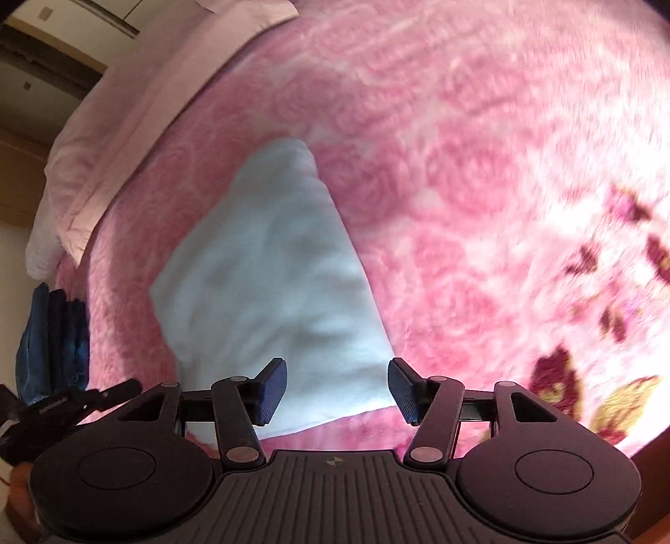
[request] Compute the norm of the vector from the surface at (488, 250) to the surface at (200, 337). (Unit: inches) Return JSON.
[reply] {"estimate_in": 10.7}
[request] i need the depth for the surface at (488, 250)
(Unit: inches) Return JSON.
[reply] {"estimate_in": 8.5}
[request] Of the surface at (93, 234) and the surface at (200, 337), which lies nearer to the camera? Return JSON.
[reply] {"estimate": "surface at (200, 337)"}
[request] How far does the surface at (306, 142) lie from the point of view of this shot? (Unit: inches) Return JSON.
[reply] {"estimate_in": 12.7}
[request] Judging by depth only, is the surface at (361, 37) nearer to the viewer than the surface at (102, 338)? Return JSON.
[reply] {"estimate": true}
[request] Work out how far the surface at (247, 304) is from the camera's viewpoint. (Unit: inches) Return JSON.
[reply] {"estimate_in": 10.4}
